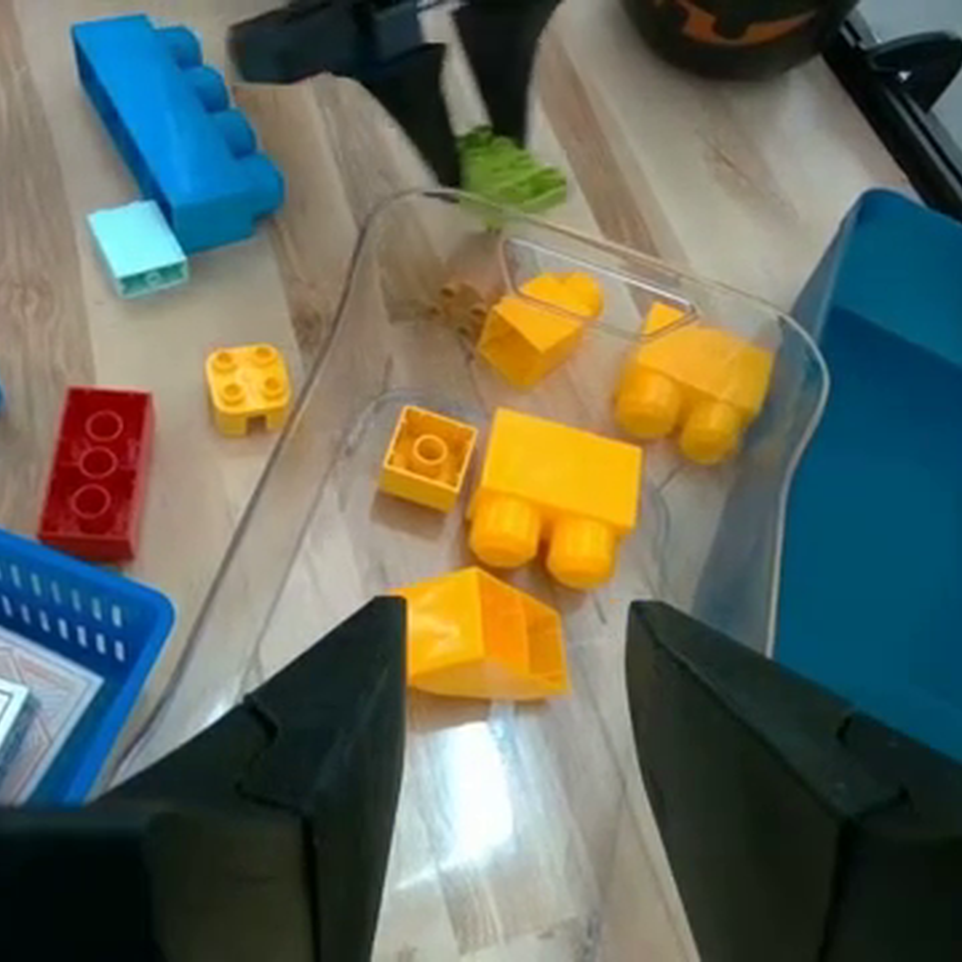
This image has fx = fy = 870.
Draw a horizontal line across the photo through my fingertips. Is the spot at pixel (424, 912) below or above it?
Below.
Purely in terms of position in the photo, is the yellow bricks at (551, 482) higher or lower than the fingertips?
Higher.
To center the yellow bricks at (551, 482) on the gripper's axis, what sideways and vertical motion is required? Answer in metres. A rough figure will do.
Right: 0.03 metres; down: 0.06 metres.
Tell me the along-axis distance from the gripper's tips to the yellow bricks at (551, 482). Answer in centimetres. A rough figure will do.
23 centimetres.
